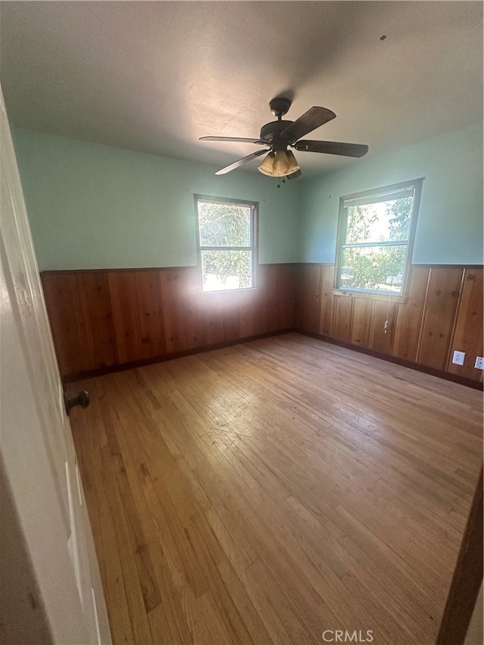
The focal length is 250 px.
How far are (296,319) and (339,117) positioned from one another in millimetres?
2910

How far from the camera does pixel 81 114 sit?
81.1 inches

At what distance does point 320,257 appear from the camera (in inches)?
155

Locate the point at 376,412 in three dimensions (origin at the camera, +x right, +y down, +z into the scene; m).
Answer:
(1.16, 0.78, 2.19)

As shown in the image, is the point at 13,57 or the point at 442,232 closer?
the point at 13,57

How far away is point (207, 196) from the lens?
3.28 meters

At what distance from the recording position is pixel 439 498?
1.41m

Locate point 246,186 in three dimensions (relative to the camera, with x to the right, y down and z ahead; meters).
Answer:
(0.07, -1.91, 3.55)

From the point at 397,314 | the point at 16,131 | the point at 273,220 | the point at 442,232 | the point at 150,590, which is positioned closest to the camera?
the point at 150,590

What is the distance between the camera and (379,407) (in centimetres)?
227

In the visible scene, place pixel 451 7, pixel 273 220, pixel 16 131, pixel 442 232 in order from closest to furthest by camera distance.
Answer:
pixel 451 7 < pixel 16 131 < pixel 442 232 < pixel 273 220

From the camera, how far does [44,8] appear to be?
121 centimetres

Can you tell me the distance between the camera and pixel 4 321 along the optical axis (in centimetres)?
27

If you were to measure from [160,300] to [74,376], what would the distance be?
1260mm

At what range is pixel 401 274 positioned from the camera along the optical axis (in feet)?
9.97

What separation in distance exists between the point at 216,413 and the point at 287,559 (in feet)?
3.88

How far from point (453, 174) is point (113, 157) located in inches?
137

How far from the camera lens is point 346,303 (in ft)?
12.0

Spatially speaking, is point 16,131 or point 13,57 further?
point 16,131

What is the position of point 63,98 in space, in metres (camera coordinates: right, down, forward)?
(-1.32, -1.65, 1.86)

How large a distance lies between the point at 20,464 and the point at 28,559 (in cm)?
8

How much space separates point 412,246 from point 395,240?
0.70 ft

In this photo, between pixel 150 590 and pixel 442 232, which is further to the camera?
pixel 442 232
